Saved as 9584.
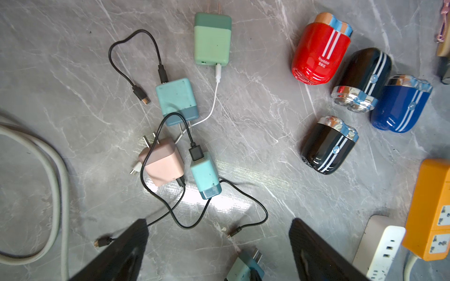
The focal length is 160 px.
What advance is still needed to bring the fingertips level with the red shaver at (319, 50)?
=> ~143 millimetres.
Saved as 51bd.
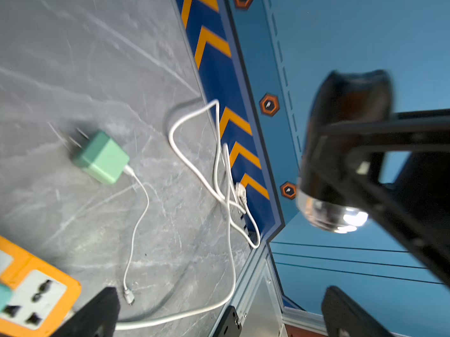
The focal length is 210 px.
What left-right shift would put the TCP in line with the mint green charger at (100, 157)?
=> 135 millimetres left.
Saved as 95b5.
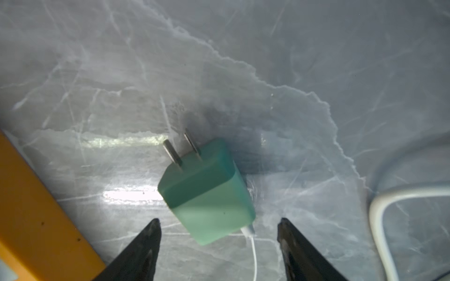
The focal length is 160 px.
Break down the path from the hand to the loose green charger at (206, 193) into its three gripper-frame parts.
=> 8 millimetres left, 26 millimetres up, 0 millimetres forward.
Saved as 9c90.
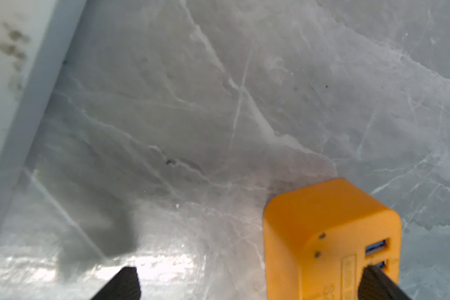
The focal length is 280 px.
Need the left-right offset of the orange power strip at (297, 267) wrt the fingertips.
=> 16 millimetres right.
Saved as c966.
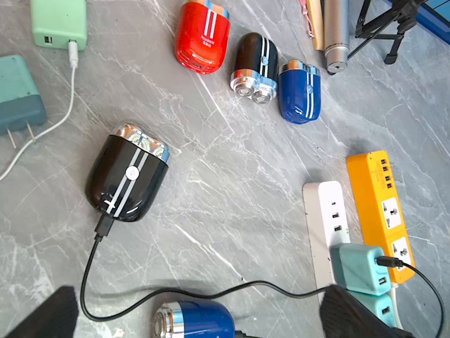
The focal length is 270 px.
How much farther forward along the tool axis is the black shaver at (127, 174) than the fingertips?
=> ~116 millimetres.
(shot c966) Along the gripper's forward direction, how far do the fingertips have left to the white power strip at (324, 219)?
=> ~179 millimetres.
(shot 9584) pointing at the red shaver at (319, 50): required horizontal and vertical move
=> 115 millimetres right, 90 millimetres up.
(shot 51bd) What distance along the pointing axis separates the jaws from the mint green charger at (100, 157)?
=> ~158 millimetres.
